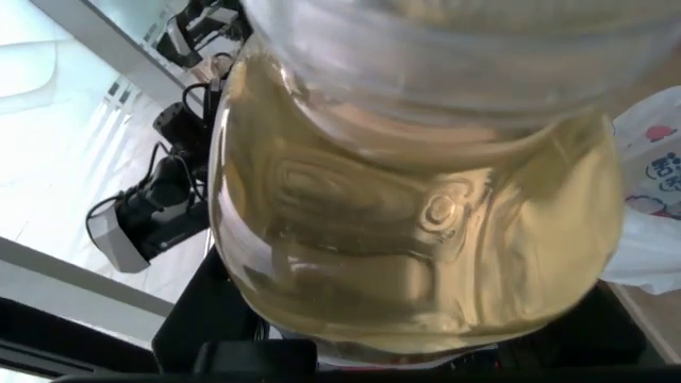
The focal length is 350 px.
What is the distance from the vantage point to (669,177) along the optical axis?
0.45 metres

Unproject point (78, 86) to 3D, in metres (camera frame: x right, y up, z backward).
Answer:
(-1.312, 0.530, -1.748)

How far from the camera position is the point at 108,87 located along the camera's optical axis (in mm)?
1896

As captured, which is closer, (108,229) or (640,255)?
(640,255)

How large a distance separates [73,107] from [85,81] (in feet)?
0.55

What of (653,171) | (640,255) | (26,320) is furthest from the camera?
(653,171)

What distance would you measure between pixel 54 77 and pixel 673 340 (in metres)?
2.25

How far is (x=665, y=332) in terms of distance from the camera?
1.215 feet

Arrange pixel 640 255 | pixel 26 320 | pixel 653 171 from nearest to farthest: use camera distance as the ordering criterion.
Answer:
pixel 26 320
pixel 640 255
pixel 653 171

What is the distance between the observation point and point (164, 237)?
58.0cm

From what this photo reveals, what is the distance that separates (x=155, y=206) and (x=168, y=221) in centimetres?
3.8

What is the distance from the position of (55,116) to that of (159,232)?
5.035ft

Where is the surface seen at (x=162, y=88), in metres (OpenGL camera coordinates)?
(-1.027, 0.601, -2.030)

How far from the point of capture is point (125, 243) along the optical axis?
570mm

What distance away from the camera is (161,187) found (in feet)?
1.74

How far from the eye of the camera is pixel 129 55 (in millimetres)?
1856

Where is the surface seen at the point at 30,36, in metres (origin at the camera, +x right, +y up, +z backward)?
(-1.381, 0.696, -1.556)

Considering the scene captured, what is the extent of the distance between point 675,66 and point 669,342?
41.6 centimetres

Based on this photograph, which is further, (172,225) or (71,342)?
(172,225)

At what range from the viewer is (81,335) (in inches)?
10.33

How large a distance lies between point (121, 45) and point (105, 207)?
1.66 metres

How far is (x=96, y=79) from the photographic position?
184.0 centimetres

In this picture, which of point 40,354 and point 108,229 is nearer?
point 40,354
